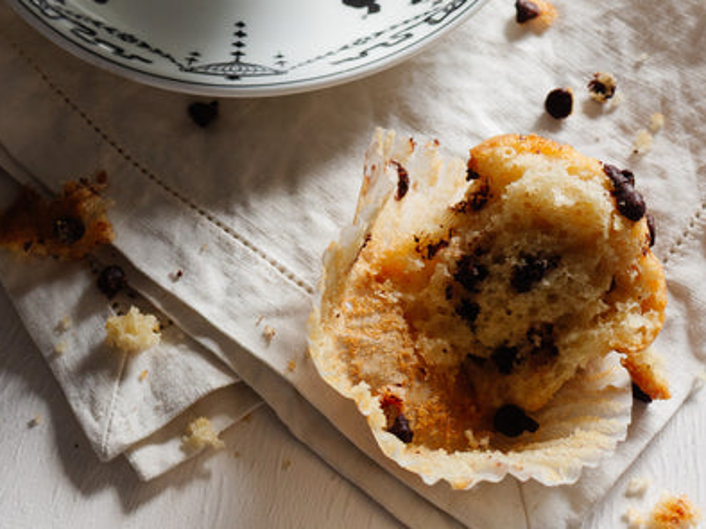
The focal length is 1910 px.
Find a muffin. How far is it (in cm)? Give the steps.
Position in the image: (490, 302)
Opposite edges: (310, 348), (654, 259)
Span in pixels = √((654 - 310)² + (348 - 259)²) = 355 px
True span ≈ 7.7 cm
Distance from the camera = focal length × true span / span in pixels = 1910 × 7.7 / 355 = 41.4 cm
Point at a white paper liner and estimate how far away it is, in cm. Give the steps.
Position in the image: (559, 422)
Opposite edges: (359, 196), (563, 483)
Span in pixels = √((563 - 359)² + (483 - 196)²) = 352 px
True span ≈ 7.6 cm
Distance from the camera = focal length × true span / span in pixels = 1910 × 7.6 / 352 = 41.2 cm
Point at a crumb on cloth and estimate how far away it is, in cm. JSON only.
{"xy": [52, 221], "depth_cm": 43.6}
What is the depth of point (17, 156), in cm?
44.3
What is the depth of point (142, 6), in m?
0.45
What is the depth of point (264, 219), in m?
0.44
